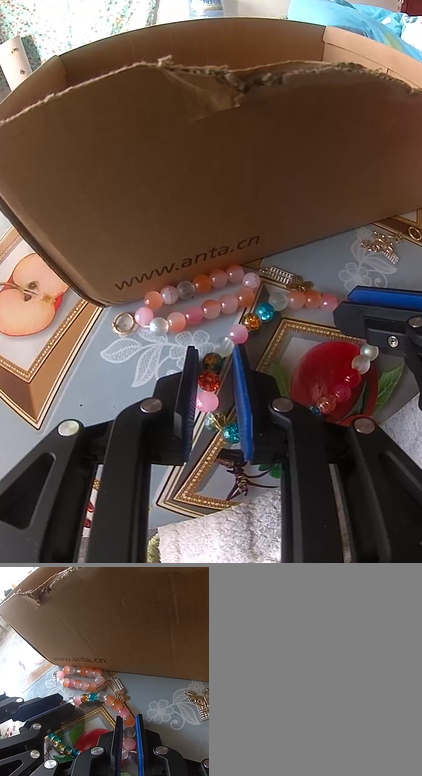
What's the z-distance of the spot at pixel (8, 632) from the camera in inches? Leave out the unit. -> 74.3
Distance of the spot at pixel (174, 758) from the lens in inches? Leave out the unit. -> 2.5
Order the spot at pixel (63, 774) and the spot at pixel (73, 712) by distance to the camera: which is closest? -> spot at pixel (63, 774)
